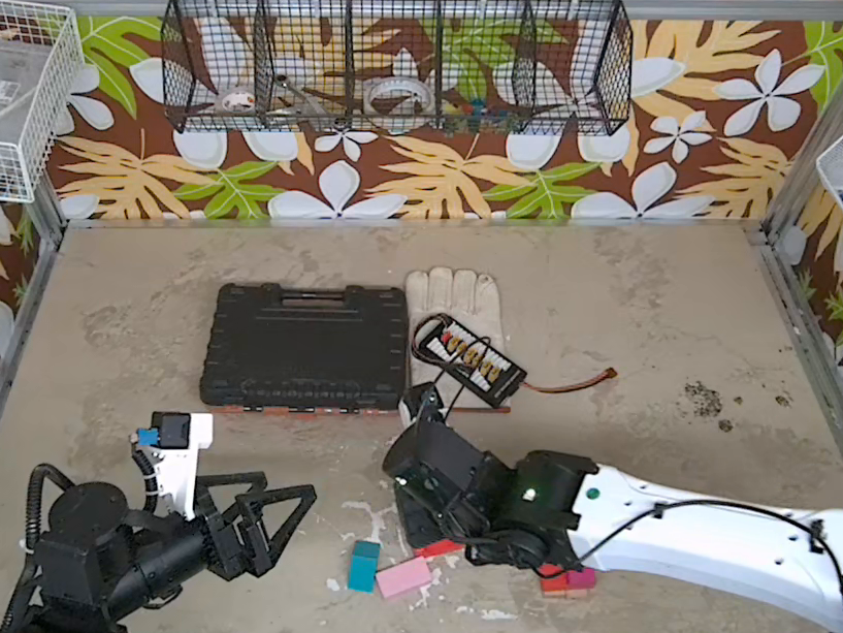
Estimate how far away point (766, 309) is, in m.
1.131
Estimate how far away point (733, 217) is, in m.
1.263
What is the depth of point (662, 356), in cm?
107.4
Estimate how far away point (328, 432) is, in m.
0.986
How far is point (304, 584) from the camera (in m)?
0.873
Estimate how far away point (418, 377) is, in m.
1.034
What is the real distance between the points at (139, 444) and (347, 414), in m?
0.381
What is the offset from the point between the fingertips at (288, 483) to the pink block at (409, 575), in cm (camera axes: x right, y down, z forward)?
12.1, 14.1, 14.9
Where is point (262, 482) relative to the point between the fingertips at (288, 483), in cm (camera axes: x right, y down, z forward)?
-3.0, 0.8, 3.7
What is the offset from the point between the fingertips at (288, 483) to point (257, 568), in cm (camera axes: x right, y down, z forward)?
-1.4, 4.6, -9.6
